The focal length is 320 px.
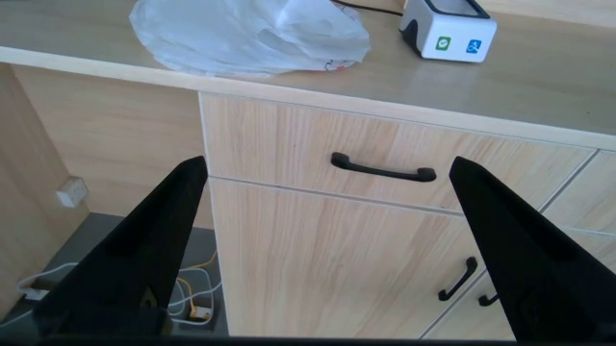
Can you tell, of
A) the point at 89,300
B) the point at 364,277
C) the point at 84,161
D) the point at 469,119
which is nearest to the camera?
the point at 89,300

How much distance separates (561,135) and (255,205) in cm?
33.5

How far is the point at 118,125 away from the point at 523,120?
1148 millimetres

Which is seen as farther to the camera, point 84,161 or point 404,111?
point 84,161

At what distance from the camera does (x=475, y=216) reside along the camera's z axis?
0.114 m

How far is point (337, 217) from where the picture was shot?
16.24 inches

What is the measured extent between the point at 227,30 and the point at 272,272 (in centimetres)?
36.7

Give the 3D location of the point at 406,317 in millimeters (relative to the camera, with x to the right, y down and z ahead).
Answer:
(183, 262, 609)

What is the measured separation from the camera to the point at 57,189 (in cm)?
118.5

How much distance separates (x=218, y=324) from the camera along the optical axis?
3.792ft

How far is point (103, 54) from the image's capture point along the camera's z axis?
0.353 metres

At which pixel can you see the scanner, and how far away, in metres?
(449,27), 0.374 metres

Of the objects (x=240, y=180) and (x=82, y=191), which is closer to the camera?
(x=240, y=180)

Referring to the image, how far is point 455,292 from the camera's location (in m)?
0.512

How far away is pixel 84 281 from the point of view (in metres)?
0.071

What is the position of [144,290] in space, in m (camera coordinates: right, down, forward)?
(-0.043, 0.028, 0.082)

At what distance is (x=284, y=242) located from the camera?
459 millimetres

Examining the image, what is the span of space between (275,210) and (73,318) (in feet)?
1.132
